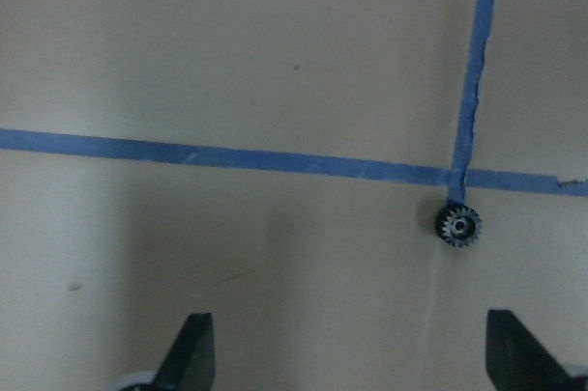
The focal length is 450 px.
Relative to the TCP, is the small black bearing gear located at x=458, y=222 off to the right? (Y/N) Y.
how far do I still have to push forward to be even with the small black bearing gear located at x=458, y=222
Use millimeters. 78
